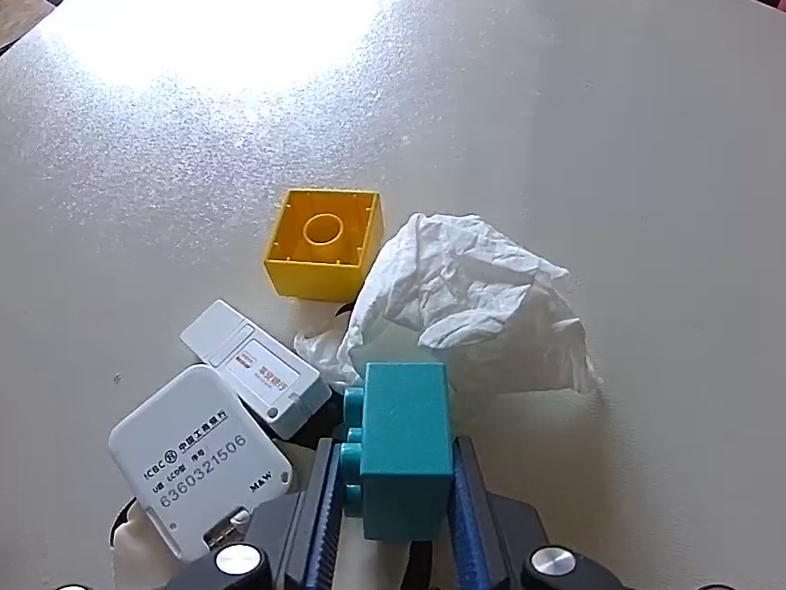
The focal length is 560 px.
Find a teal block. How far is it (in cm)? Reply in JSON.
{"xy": [405, 449], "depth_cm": 11.2}
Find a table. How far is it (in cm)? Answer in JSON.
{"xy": [662, 187], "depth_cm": 20.0}
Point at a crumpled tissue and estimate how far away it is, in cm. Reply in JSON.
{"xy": [463, 295], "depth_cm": 14.4}
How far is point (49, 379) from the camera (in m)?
0.18
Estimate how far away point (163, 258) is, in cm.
20.2
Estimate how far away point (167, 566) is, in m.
0.13
